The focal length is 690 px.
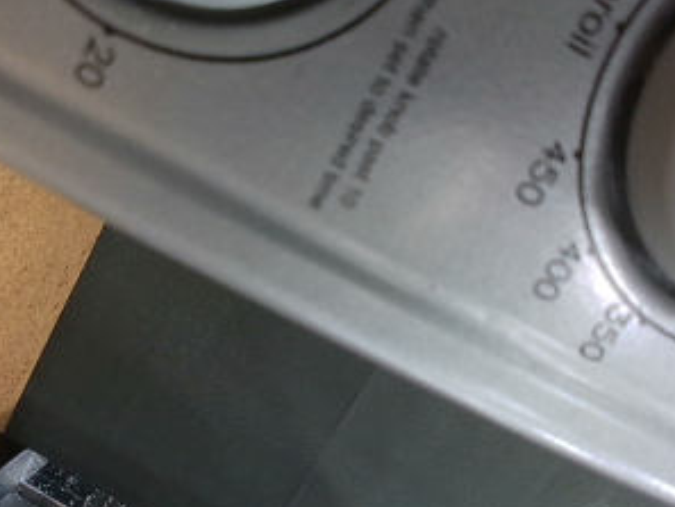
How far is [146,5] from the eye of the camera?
0.062 metres

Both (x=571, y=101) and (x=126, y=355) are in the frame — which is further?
(x=126, y=355)

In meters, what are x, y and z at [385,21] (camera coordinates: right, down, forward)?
(0.004, -0.021, 0.062)

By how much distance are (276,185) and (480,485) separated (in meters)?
0.411

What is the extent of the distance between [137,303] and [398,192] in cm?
41.7

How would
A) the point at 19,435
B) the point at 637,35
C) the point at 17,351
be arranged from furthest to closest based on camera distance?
1. the point at 19,435
2. the point at 17,351
3. the point at 637,35

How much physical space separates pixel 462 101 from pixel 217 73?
0.88 inches

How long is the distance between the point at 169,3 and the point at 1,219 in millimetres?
290

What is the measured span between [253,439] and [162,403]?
0.066m

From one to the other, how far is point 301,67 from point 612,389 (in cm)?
4.5

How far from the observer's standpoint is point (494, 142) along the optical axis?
64 millimetres

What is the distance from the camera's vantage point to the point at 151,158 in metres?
0.065

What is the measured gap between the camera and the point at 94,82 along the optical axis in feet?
0.208

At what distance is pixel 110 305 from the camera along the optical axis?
1.510ft

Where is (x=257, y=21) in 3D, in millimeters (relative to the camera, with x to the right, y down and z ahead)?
(-7, -21, 62)

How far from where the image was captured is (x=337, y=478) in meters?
0.456

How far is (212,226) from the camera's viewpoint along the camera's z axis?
0.067 m

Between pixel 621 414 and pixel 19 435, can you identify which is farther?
pixel 19 435

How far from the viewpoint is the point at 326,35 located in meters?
0.062

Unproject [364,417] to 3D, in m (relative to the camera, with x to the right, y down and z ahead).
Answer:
(0.017, 0.104, 0.443)

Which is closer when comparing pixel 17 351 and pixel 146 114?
pixel 146 114

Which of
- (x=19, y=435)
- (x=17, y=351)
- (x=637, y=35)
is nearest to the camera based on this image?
(x=637, y=35)

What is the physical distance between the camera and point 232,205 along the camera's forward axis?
0.066m
